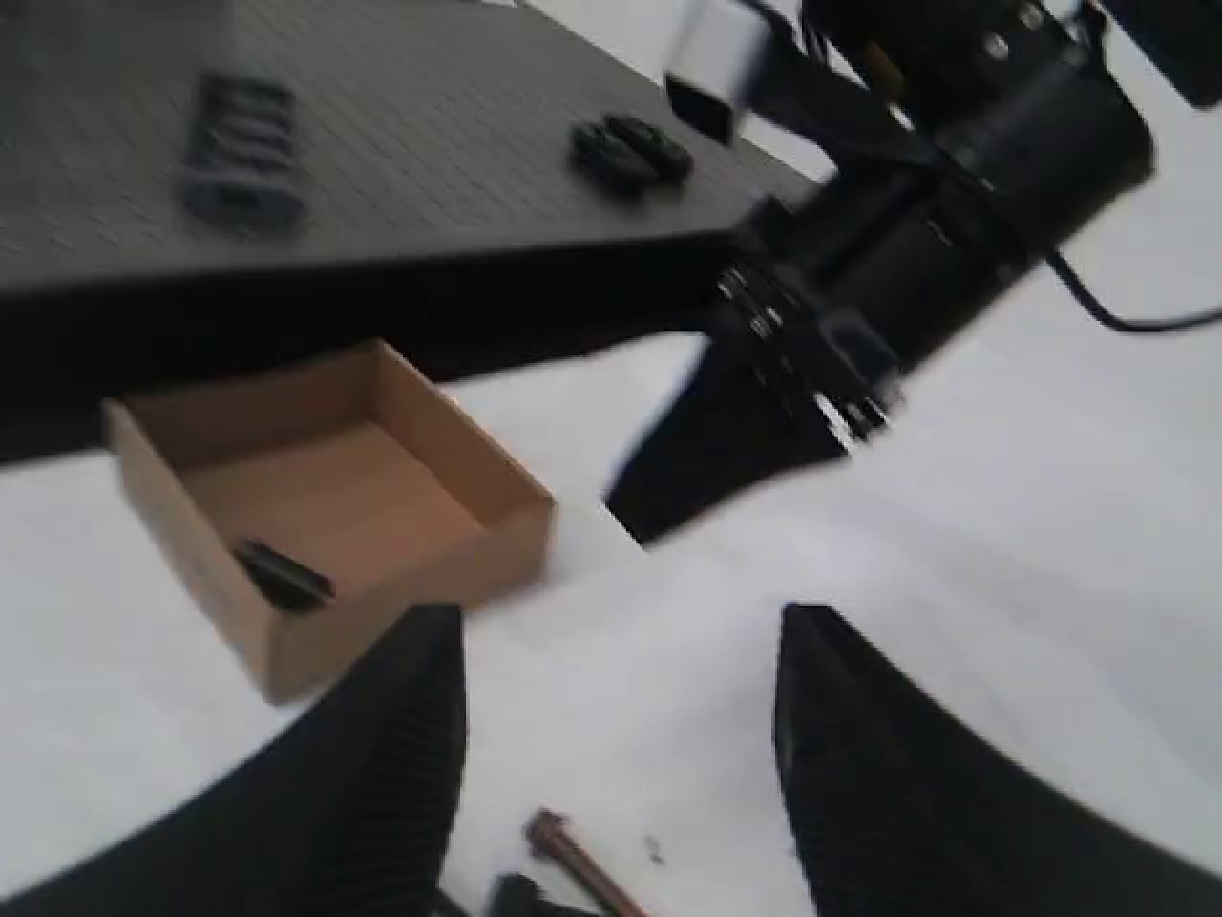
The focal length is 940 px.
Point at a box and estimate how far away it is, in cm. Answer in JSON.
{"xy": [337, 459], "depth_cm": 50.7}
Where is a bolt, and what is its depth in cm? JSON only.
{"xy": [545, 831], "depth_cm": 35.9}
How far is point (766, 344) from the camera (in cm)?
23.7
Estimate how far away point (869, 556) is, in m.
0.56
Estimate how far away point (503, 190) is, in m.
0.72
